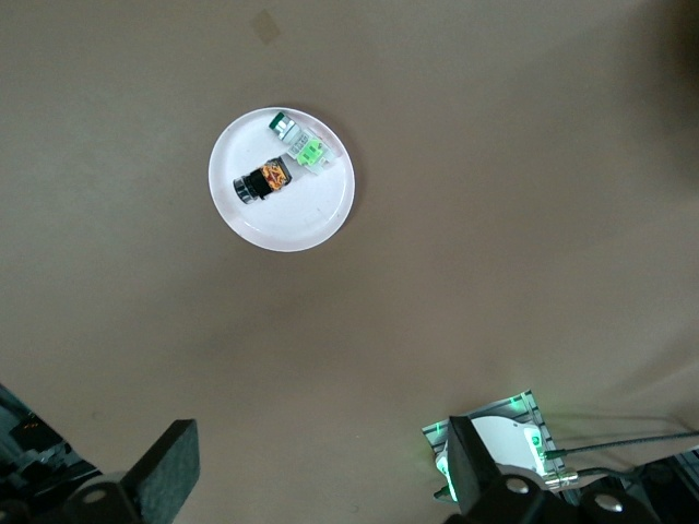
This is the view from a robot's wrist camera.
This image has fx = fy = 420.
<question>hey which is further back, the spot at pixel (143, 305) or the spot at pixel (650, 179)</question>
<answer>the spot at pixel (143, 305)</answer>
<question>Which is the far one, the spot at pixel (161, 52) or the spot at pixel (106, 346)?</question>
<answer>the spot at pixel (106, 346)</answer>
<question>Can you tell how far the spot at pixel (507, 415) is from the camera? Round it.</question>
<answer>about 0.70 metres</answer>
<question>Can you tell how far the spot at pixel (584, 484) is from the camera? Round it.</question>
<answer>about 0.76 metres</answer>
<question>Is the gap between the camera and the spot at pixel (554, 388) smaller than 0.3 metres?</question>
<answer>no</answer>
